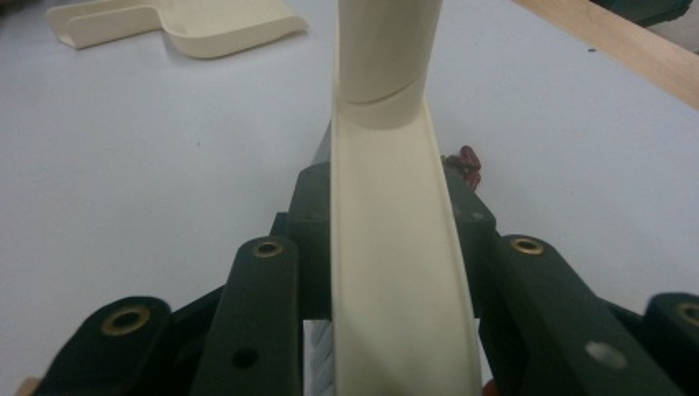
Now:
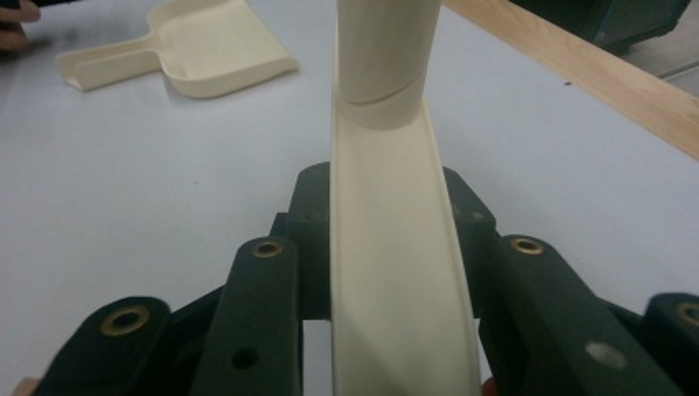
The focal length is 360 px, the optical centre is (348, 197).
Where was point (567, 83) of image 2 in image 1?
[591, 49]
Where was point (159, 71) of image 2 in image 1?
[158, 30]
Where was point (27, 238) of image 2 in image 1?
[18, 197]
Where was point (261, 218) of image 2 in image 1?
[267, 181]
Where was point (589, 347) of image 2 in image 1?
on the gripper
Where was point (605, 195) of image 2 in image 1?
[631, 164]
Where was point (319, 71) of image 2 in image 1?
[327, 33]
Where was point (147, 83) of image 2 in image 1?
[145, 42]
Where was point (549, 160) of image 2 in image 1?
[572, 128]
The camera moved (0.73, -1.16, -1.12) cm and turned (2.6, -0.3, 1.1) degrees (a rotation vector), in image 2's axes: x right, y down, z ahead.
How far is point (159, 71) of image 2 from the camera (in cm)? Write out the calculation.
In image 1: (158, 30)
Lens distortion: small
With the camera's turn undone = (158, 30) rotated by (-2.6, 0.3, -1.1) degrees = (161, 53)
Parallax in y = 53 − 71 = -18 px
Pixels from centre = 53 − 197 = -144 px
Depth = (focal length × move down − pixels from centre × move ahead) / parallax = (360 × (-1.16) − (-144) × (-1.12)) / (-18) = (-417.6 − 161.28) / (-18) = -578.88 / (-18) = 32.2 cm
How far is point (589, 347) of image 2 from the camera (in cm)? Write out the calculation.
In image 1: it moves with the camera, so can't triangulate
Estimated depth ≈ 5.0 cm
